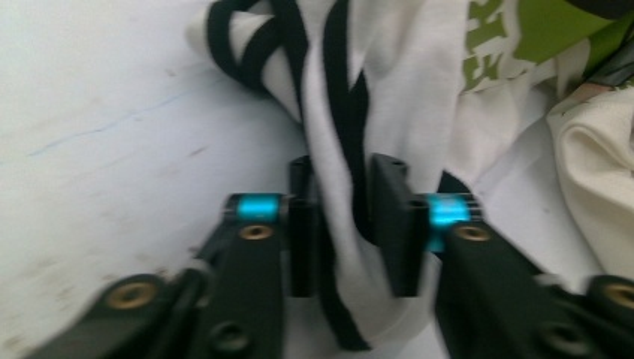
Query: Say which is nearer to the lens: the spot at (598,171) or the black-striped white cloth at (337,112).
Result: black-striped white cloth at (337,112)
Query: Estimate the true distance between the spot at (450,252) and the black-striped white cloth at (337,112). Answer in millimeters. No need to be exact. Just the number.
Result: 52
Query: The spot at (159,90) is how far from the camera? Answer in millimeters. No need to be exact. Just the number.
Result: 127
